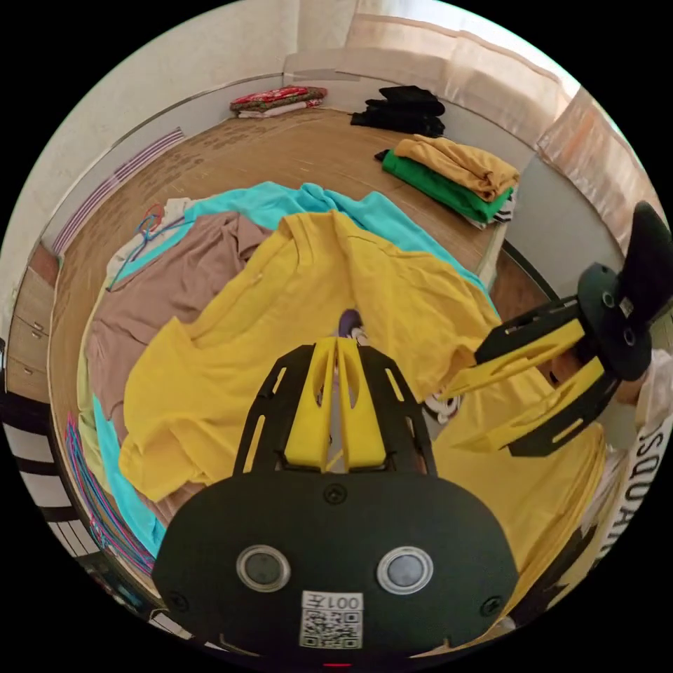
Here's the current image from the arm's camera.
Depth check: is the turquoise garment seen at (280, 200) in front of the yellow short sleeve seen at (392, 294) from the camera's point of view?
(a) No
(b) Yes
a
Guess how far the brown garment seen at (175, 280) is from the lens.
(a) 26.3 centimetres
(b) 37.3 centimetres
a
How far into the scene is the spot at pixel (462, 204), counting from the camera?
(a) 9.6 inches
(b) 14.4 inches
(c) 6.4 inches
b
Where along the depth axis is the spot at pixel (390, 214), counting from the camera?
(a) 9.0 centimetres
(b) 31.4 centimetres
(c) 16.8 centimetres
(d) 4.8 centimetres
b
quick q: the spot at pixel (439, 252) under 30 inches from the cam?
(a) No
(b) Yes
b
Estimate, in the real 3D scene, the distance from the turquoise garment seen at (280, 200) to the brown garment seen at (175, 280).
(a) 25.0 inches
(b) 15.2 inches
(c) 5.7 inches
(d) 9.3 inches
d
